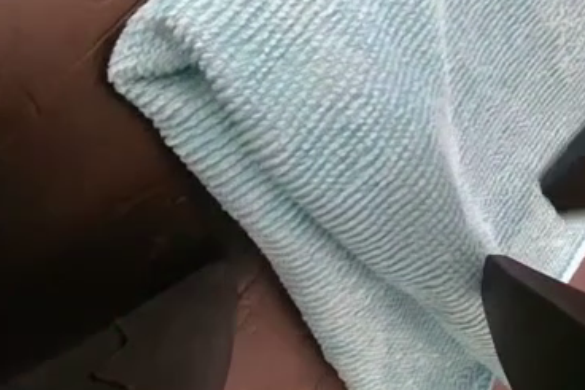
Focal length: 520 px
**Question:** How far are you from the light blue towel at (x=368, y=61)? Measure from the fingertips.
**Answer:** 0.045 metres

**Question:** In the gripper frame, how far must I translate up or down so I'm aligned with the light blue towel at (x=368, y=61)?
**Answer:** up by 0.045 metres

